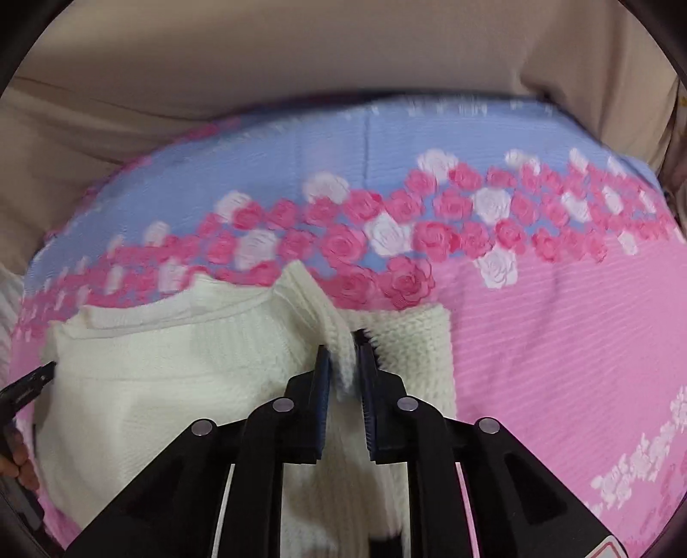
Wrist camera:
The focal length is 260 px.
- Is the bedspread located at (x=558, y=344) in front of the spot at (x=482, y=449), as seen from the camera? Format: JSON
- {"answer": false}
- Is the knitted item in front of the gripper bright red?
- No, the knitted item is cream or off-white.
- What's the camera's distance to the spot at (x=384, y=238) (inches)? Format: JSON
- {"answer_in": 8.0}
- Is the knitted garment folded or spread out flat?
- Partly folded
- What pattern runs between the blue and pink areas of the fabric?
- Pink and white roses
